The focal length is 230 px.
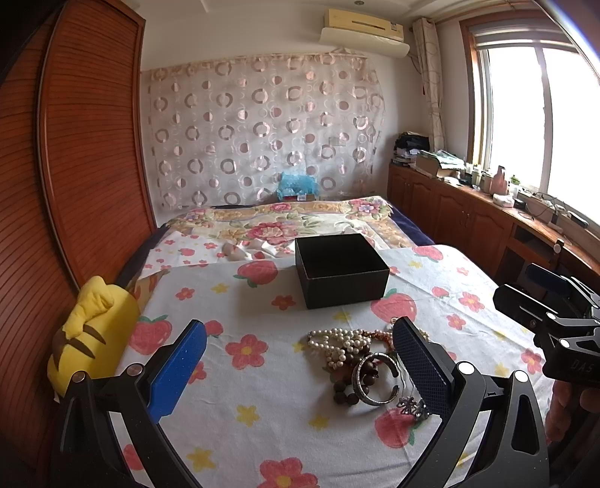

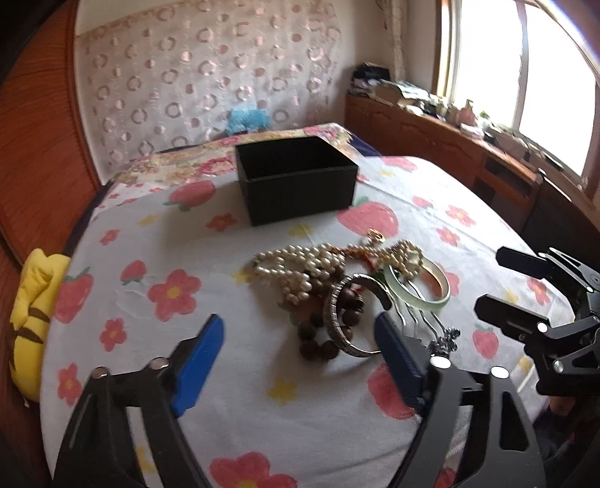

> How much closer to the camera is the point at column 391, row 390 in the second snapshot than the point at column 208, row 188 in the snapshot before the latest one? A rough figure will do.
1883 mm
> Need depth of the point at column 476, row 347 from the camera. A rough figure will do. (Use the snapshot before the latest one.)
~241 mm
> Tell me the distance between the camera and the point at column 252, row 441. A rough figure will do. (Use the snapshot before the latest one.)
~167 mm
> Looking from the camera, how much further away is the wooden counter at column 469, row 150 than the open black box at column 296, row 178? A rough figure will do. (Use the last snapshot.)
~727 mm
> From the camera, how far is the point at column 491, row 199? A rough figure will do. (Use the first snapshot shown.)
~1108 mm
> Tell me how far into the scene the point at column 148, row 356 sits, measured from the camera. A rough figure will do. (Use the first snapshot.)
~244 mm
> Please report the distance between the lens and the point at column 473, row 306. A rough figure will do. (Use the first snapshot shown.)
~311 mm
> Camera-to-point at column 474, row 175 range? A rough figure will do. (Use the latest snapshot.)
~980 mm
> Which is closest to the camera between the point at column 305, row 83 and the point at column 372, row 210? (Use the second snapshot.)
the point at column 372, row 210
